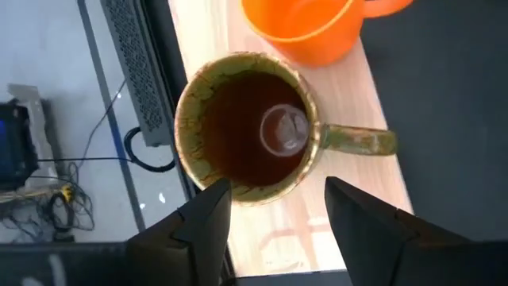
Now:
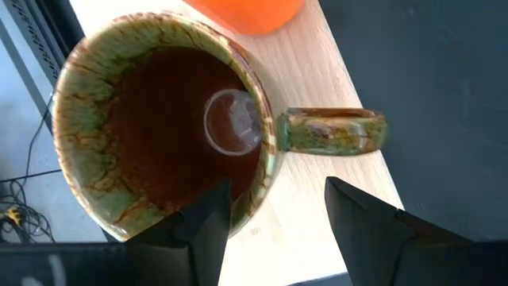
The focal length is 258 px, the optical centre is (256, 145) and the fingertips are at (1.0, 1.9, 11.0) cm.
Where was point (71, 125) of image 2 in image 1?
[186, 112]
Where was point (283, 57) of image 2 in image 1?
[329, 85]
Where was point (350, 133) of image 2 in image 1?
[368, 140]
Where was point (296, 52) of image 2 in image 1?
[340, 82]
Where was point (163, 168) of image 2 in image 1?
[231, 155]
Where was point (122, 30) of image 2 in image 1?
[232, 59]
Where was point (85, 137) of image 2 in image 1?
[191, 122]
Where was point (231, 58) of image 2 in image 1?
[298, 84]
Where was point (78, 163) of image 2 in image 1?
[184, 138]
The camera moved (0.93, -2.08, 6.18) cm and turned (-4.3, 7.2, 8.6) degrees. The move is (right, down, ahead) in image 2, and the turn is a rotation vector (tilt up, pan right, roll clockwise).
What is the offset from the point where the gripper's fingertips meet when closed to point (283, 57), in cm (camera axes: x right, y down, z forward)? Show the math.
In image 1: (329, 85)
Lens distortion: small
With the camera's turn undone = (329, 85) rotated by (4.3, -7.2, -8.6) degrees = (285, 58)
Disparity in x = 285 - 283 = 2 px, too small to triangulate
Depth ~ 19.8 cm
Right of the camera = (x - centre x) * depth / focal length = (283 - 256) * 19.8 / 258 = 2.1 cm
Down from the camera = (y - centre y) * depth / focal length = (57 - 145) * 19.8 / 258 = -6.8 cm
From the fingertips = (right, down, depth) - fingertips = (2.1, -6.8, 19.8) - (1.0, 1.9, 11.0) = (1.1, -8.7, 8.8) cm
If I closed now, would that point be between the fingertips? no
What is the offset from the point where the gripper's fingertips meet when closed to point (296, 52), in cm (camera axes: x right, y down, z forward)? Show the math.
In image 1: (340, 82)
Lens distortion: small
With the camera's turn undone = (340, 82) rotated by (4.3, -7.2, -8.6) degrees = (295, 54)
Disparity in y = 54 - 52 = 2 px, too small to triangulate
Depth ~ 19.6 cm
Right of the camera = (x - centre x) * depth / focal length = (296 - 256) * 19.6 / 258 = 3.0 cm
Down from the camera = (y - centre y) * depth / focal length = (52 - 145) * 19.6 / 258 = -7.1 cm
From the fingertips = (right, down, depth) - fingertips = (3.0, -7.1, 19.6) - (1.0, 1.9, 11.0) = (2.0, -9.0, 8.6) cm
If I closed now, would that point be between the fingertips? no
